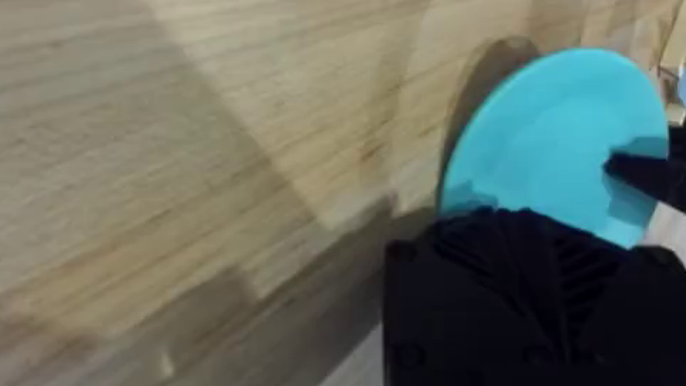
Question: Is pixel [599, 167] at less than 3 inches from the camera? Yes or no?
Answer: no

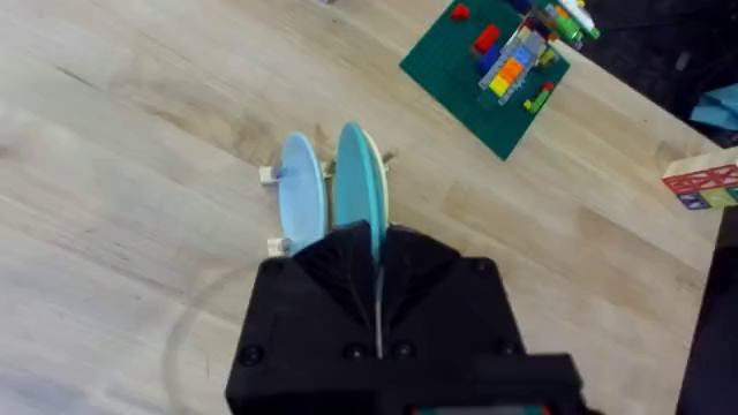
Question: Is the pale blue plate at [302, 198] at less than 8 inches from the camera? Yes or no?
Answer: no

